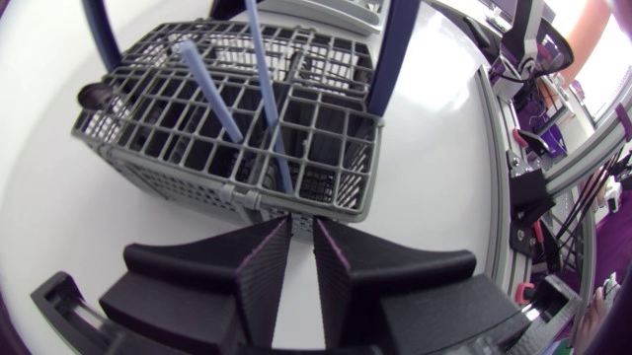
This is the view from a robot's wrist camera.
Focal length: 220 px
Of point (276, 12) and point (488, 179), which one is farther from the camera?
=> point (276, 12)
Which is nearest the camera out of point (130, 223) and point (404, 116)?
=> point (130, 223)
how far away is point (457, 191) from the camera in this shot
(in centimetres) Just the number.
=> 24.9
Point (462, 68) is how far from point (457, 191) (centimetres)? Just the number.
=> 35.8
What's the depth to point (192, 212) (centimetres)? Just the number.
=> 20.3
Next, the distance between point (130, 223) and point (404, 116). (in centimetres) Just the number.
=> 37.8
